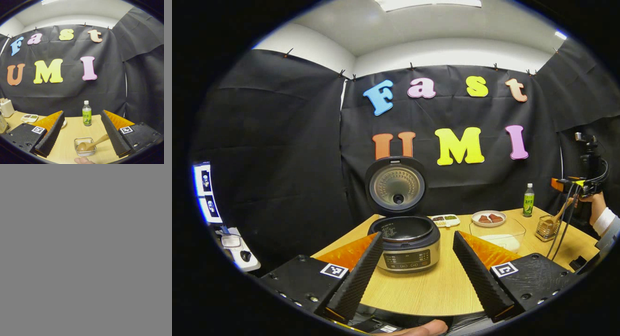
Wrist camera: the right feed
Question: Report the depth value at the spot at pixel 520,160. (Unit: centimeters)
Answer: It's 75.6 cm away.

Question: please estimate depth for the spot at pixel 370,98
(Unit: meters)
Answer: 1.068 m.

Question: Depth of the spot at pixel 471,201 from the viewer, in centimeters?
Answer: Looks like 87.8 cm.

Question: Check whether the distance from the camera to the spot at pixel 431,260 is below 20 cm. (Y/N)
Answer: N.

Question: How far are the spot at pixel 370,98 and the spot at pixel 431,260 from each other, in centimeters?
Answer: Looks like 122.4 cm.

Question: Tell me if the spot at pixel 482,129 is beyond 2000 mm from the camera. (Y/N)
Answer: N.

